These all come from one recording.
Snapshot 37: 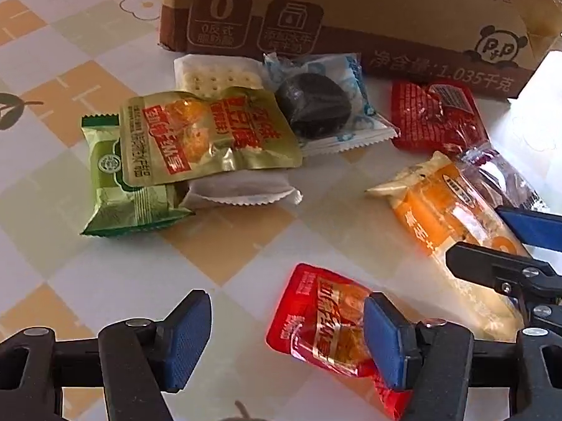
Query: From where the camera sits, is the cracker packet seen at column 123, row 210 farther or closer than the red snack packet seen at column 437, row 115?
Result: closer
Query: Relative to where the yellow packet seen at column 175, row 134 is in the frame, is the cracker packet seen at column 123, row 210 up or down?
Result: down
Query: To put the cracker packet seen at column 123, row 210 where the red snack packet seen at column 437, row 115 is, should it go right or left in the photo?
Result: right
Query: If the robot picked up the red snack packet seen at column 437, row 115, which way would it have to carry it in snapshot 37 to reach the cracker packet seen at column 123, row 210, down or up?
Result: down
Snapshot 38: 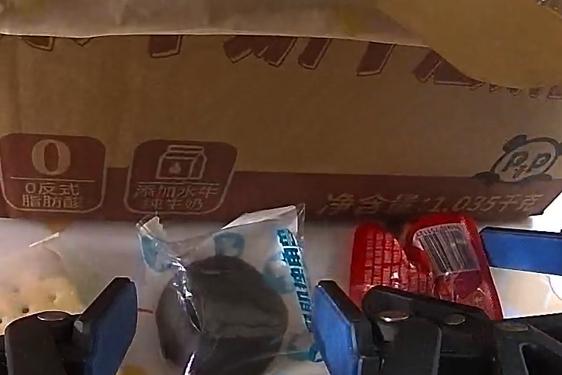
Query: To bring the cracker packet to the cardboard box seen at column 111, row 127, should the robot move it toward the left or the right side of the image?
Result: left
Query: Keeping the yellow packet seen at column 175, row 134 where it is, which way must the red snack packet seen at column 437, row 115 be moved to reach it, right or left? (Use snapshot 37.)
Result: left
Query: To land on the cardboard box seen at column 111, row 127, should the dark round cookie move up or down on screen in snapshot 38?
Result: up
